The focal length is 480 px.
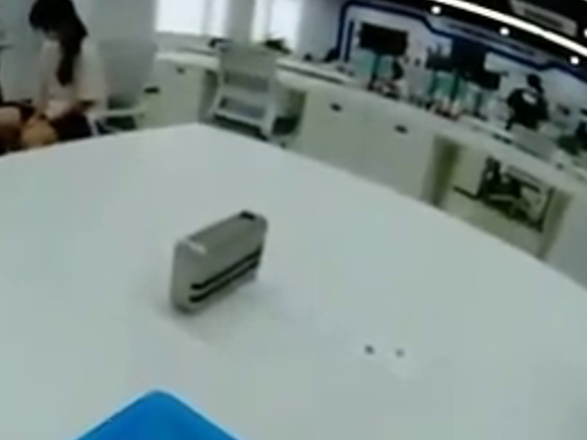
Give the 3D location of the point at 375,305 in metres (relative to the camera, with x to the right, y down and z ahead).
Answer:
(0.091, 0.089, 0.511)

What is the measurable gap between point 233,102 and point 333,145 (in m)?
0.703

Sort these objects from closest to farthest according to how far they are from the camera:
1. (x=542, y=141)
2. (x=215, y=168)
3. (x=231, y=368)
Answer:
(x=231, y=368) < (x=215, y=168) < (x=542, y=141)

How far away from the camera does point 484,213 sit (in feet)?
13.394

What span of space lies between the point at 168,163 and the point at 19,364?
0.548m

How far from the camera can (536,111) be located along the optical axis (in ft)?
14.755

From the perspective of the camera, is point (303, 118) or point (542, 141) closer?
point (303, 118)

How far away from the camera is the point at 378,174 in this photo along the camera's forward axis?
8.514ft

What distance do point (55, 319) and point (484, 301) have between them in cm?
52.4

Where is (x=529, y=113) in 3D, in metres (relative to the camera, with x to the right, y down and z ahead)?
(2.543, -1.190, 4.553)

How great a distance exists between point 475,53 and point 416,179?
3.289m

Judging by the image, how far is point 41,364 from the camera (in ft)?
0.996

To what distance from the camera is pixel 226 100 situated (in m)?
2.940

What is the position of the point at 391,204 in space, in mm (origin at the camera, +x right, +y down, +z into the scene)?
(183, -33, 879)

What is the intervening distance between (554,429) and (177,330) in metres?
0.381

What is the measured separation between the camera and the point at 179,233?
56.0 cm

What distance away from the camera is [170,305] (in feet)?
1.367

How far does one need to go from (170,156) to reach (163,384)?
1.940 ft

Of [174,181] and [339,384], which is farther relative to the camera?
[174,181]

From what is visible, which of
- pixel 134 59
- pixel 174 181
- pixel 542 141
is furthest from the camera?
pixel 542 141

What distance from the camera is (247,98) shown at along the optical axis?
2882 millimetres

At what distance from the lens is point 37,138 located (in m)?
1.820
